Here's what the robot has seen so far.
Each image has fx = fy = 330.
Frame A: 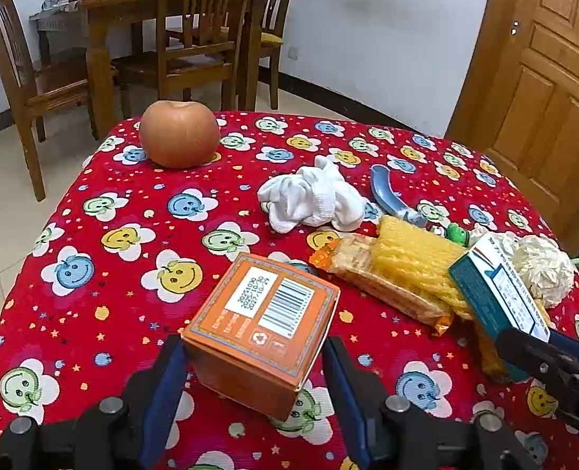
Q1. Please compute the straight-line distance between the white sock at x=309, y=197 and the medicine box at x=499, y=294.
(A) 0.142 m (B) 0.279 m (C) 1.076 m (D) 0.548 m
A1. A

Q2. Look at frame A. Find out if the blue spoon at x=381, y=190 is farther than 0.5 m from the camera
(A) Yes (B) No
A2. B

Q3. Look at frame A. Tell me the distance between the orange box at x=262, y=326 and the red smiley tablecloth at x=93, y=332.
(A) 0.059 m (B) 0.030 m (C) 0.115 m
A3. C

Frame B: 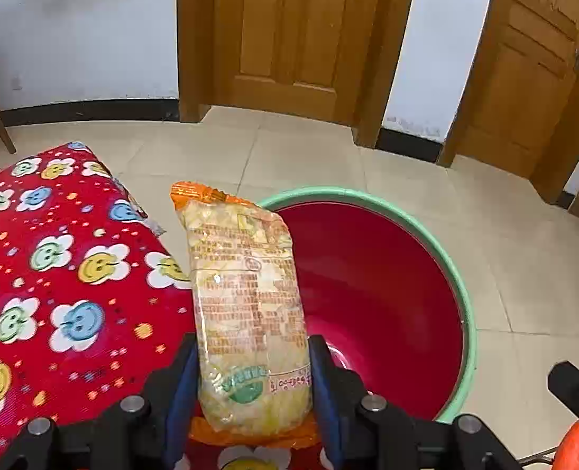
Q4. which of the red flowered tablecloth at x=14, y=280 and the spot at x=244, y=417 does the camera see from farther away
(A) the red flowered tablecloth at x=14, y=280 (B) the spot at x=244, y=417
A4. A

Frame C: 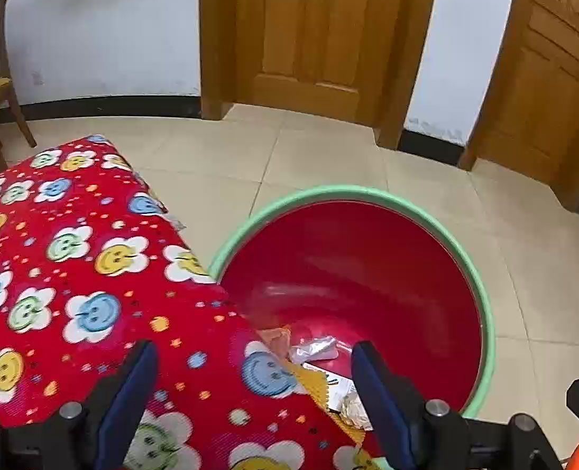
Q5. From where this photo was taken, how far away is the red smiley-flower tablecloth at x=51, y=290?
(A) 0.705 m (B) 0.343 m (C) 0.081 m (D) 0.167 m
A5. D

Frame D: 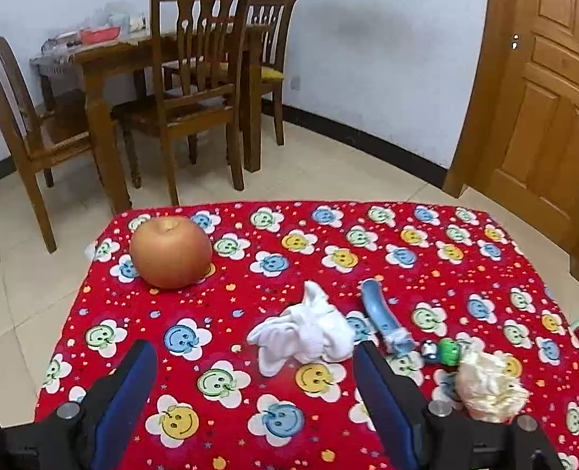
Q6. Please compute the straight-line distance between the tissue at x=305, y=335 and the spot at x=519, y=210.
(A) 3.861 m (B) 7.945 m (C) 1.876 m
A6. C

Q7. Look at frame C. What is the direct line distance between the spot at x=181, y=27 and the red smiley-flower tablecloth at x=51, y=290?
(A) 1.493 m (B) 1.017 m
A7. A

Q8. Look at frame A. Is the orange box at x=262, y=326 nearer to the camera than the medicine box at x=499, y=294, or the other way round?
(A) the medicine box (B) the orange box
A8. B

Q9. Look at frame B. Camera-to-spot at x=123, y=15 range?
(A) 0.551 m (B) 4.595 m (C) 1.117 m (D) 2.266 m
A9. C

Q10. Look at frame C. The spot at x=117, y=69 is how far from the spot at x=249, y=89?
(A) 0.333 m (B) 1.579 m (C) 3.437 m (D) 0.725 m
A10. D

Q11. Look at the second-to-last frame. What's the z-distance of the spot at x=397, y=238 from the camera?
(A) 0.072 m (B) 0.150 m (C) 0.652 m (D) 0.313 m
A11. D

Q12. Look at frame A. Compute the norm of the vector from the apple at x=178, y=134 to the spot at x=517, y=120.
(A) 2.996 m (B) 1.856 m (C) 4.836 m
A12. B

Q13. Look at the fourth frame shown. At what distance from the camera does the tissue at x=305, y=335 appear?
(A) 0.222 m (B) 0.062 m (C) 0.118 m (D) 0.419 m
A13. A

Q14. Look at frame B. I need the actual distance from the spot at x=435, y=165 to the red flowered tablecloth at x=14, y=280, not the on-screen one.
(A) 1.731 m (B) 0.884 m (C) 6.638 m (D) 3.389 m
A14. A

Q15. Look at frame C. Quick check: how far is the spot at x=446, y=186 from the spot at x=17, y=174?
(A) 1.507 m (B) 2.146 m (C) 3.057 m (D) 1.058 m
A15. A

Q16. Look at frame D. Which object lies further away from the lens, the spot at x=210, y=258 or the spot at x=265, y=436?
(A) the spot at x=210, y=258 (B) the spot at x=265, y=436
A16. A

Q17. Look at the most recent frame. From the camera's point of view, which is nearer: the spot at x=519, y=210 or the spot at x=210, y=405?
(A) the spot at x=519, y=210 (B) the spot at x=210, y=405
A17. B

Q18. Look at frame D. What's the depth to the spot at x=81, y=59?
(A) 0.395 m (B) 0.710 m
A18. B

